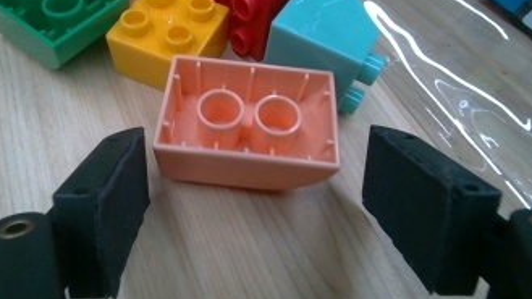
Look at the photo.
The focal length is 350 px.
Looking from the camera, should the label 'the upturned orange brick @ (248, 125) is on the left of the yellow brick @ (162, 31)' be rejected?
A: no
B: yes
B
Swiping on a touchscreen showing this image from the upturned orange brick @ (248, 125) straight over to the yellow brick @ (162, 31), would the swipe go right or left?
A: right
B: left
B
